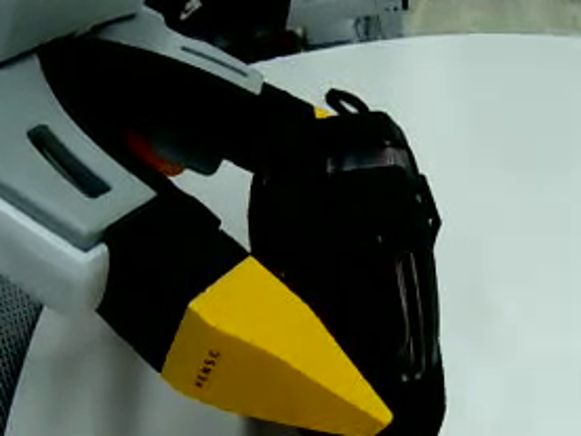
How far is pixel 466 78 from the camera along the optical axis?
0.351 meters

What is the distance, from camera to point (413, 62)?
40.0 cm

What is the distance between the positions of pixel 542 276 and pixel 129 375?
195 millimetres

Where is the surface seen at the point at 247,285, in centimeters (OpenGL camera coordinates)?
(-1.0, -1.5, -9.8)

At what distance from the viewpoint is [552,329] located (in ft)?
0.498

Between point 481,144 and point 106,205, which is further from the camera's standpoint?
point 481,144

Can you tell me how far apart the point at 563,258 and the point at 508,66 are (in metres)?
0.253

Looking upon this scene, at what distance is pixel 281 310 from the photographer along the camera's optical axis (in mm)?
98

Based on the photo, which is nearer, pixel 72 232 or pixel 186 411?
pixel 72 232

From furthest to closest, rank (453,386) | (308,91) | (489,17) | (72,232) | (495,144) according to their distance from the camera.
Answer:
1. (489,17)
2. (308,91)
3. (495,144)
4. (453,386)
5. (72,232)

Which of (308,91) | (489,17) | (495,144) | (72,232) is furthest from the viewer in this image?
(489,17)

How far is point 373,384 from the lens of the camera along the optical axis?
114mm

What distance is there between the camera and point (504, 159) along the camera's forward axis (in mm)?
248

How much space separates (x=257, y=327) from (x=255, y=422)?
0.084m

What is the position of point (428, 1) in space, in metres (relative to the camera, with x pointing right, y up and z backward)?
(1.001, 1.838, -3.273)

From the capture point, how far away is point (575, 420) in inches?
4.74

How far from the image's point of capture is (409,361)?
112 millimetres

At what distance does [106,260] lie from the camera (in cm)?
8.9

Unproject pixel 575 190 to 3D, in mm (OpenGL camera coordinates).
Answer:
(156, 21, -212)

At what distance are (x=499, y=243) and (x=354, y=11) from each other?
3.165ft

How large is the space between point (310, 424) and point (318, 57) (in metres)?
0.428

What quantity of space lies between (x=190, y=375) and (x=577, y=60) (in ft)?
1.464

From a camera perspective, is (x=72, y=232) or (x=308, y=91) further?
(x=308, y=91)
